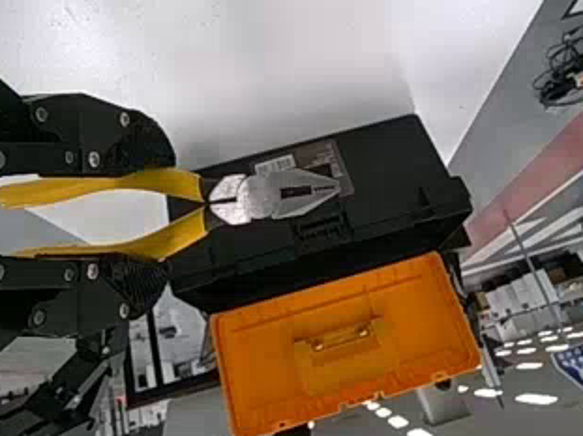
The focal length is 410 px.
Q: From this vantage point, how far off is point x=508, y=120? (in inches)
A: The depth of point x=508, y=120 is 91.1 in.
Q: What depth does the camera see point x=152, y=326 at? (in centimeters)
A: From where the picture was taken, point x=152, y=326 is about 195.6 cm away.
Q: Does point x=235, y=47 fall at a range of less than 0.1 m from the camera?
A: no
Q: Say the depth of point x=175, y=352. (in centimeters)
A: The depth of point x=175, y=352 is 601.6 cm.
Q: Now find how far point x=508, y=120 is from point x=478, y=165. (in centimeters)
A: Taking depth into account, point x=478, y=165 and point x=508, y=120 are 56.6 cm apart.
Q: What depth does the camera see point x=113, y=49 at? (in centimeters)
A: The estimated depth of point x=113, y=49 from the camera is 31.5 cm.
